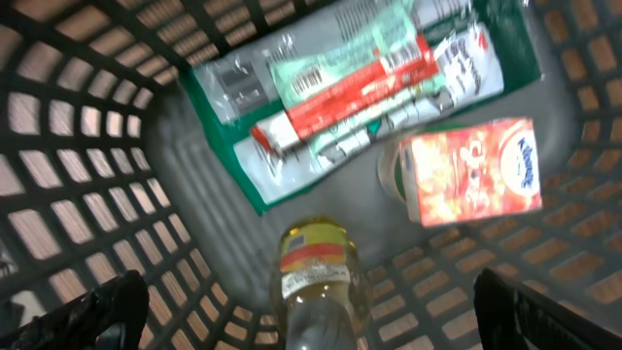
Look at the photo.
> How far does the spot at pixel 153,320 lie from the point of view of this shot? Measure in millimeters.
196 mm
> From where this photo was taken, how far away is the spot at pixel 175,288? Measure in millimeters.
229 mm
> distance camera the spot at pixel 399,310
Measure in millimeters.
221 mm
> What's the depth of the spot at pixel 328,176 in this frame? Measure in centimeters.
28.9 cm
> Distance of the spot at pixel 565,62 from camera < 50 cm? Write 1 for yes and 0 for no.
1
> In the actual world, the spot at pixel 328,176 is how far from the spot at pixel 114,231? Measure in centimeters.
17.1 cm
